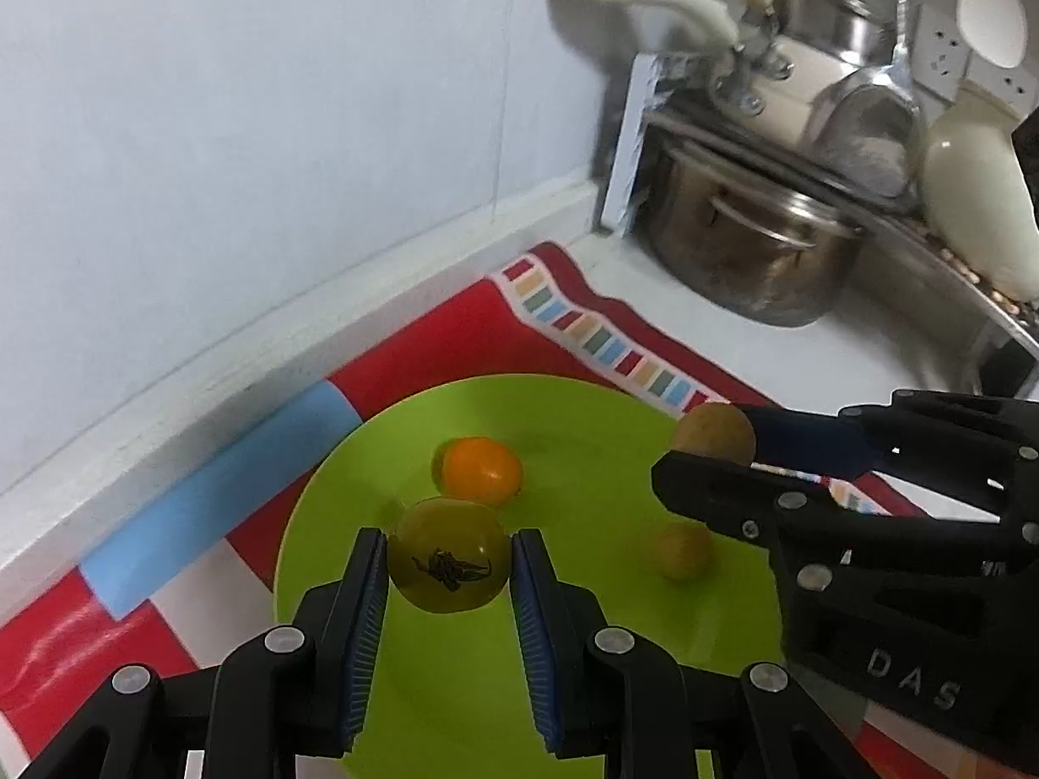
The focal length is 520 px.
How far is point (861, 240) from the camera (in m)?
0.30
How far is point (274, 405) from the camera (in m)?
0.24
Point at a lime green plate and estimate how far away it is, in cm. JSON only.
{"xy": [454, 734], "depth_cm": 16.2}
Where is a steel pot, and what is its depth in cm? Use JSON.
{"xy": [751, 245], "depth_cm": 31.1}
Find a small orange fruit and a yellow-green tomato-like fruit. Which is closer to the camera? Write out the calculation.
Small orange fruit: pixel (480, 467), depth ≈ 22.0 cm
Yellow-green tomato-like fruit: pixel (450, 554), depth ≈ 10.6 cm
Compare the depths: 10.6 < 22.0
Closer to the camera: yellow-green tomato-like fruit
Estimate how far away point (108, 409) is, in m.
0.19
